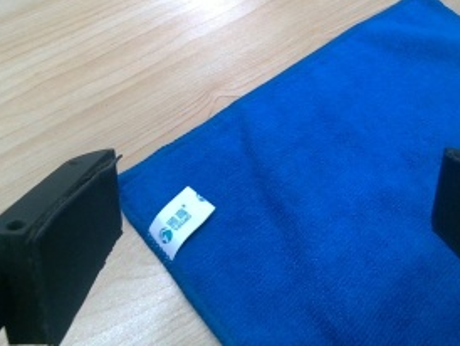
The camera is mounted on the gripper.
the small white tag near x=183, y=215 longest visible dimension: 1.2in
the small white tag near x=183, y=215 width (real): 0.8in
